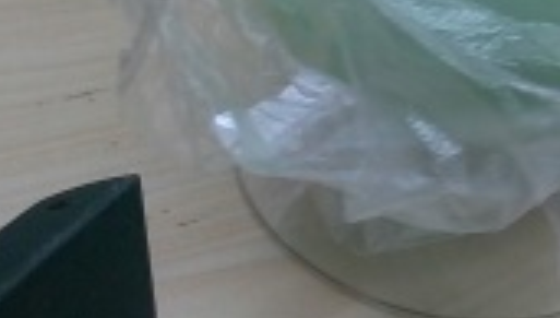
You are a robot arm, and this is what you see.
What is the distance between the camera and the spot at x=178, y=263 in centimetres?
19.6 centimetres
Is the camera closer to the spot at x=103, y=83 than to the spot at x=479, y=270? (Y/N)
N
What distance separates the spot at x=185, y=263 from the camera in centimetres?
19.6 centimetres
From where the camera sits, does the spot at x=309, y=201 lie nearer than the spot at x=57, y=244? (Y/N)
N
